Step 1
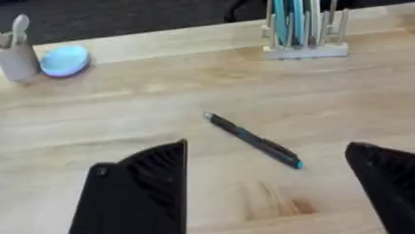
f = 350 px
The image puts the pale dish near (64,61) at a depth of 595 millimeters.
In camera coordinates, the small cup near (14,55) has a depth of 545 millimeters.
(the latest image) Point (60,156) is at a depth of 442 millimeters.
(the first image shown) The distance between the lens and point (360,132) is 444 millimeters.
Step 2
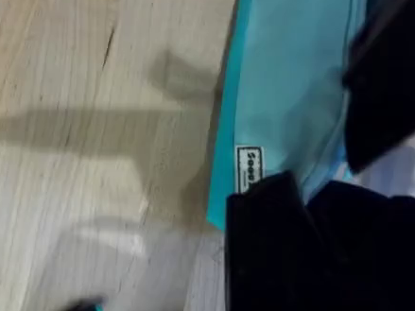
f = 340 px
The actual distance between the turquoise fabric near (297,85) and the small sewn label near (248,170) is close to 57 millimeters.
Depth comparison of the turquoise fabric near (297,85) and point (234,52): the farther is point (234,52).
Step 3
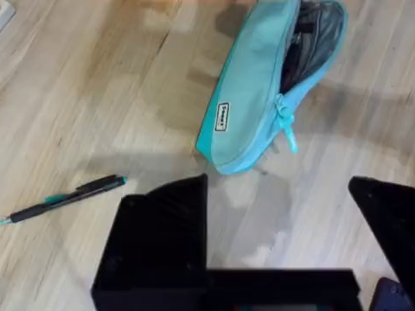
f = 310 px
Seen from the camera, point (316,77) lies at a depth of 333 millimeters.
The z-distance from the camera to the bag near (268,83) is 321 millimeters.
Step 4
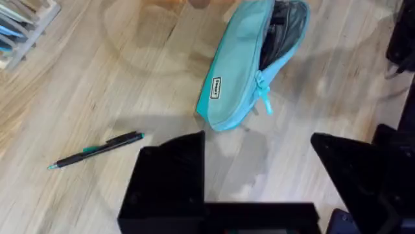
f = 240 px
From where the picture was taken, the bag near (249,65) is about 322 millimeters away.
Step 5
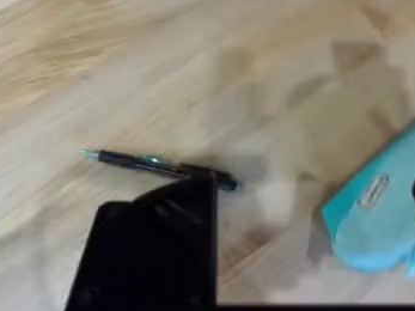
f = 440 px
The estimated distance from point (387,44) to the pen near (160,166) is 259 millimeters.
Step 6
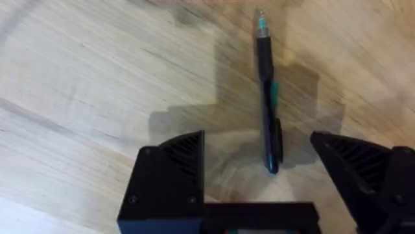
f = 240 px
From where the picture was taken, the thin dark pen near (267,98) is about 203 millimeters away.
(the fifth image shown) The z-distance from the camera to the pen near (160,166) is 398 millimeters.
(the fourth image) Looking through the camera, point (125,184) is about 365 millimeters away.
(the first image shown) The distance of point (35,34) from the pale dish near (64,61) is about 2281 millimeters.
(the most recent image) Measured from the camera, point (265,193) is 248 millimeters away.
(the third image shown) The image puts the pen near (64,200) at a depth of 356 millimeters.
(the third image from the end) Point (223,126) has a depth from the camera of 337 millimeters.
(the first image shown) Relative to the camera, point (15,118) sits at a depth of 502 millimeters.
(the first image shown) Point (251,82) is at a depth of 528 millimeters.
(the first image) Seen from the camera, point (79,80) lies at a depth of 561 millimeters.
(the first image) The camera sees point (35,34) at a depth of 2564 millimeters.
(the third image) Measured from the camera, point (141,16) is 400 millimeters away.
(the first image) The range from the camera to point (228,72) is 550 millimeters.
